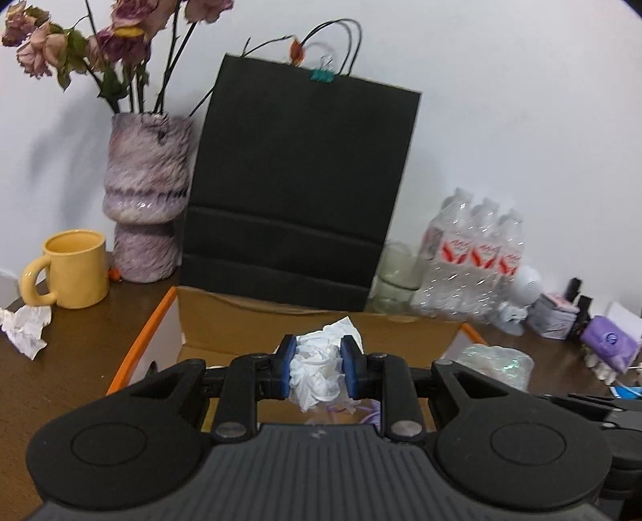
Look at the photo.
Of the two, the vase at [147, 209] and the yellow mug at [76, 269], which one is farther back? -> The vase
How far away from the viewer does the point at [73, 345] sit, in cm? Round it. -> 23 cm
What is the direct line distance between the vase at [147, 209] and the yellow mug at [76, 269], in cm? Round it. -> 12 cm
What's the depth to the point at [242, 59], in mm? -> 290 mm
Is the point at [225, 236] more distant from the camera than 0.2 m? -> Yes
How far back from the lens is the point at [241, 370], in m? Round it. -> 0.09 m
